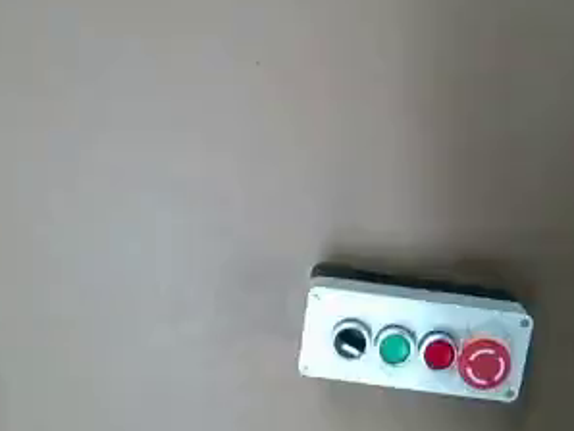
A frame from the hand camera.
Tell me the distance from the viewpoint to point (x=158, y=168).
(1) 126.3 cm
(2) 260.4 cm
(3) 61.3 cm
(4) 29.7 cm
3
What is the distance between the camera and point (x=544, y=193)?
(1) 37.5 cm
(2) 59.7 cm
2
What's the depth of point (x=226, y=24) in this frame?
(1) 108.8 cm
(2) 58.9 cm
2
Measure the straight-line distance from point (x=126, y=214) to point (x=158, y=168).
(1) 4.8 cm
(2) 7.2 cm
1
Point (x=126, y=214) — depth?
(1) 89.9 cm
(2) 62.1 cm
2
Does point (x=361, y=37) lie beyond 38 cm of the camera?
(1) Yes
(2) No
1
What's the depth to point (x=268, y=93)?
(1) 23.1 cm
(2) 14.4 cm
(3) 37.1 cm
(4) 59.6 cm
4
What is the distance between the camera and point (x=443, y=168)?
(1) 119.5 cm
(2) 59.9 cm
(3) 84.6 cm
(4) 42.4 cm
2
